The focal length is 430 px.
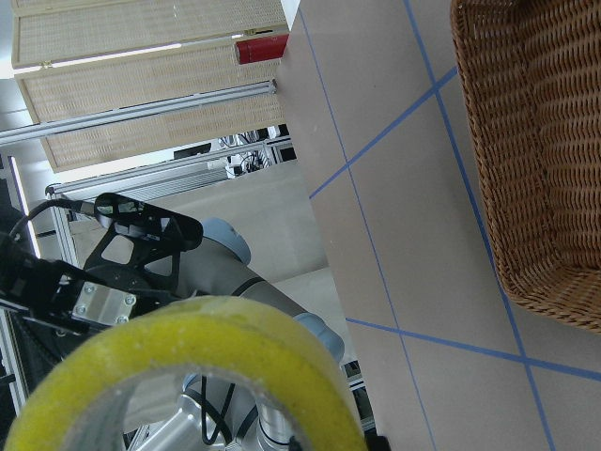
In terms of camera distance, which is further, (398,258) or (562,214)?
(398,258)

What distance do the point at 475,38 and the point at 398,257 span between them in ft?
1.666

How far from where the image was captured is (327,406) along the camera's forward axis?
0.368ft

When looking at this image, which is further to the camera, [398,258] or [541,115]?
[398,258]

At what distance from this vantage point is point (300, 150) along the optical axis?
4.413 ft

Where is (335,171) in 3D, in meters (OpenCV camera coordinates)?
(0.089, -0.133, 1.098)

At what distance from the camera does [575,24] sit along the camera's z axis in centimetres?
38.8

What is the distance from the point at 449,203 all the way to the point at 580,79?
0.942 ft

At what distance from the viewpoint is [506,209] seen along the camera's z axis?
472 millimetres

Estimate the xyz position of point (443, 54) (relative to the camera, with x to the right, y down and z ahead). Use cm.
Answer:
(19.3, -22.9, 58.4)

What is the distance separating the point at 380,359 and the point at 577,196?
2.663 feet

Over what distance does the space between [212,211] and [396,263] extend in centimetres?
113.0

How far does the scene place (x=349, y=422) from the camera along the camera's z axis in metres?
0.113

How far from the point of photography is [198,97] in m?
1.305

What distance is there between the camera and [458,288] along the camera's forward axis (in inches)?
27.65

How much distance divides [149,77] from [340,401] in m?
1.781

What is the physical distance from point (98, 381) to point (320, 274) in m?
1.749

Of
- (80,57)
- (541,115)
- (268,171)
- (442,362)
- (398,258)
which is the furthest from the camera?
(268,171)

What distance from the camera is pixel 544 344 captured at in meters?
0.548

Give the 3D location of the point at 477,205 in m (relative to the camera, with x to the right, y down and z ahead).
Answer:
(0.245, -0.026, 0.600)

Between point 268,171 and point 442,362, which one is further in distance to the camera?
point 268,171

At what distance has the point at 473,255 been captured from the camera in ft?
2.098

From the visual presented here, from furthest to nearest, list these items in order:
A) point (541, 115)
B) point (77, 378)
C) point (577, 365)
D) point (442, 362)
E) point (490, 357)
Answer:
point (442, 362)
point (490, 357)
point (577, 365)
point (541, 115)
point (77, 378)
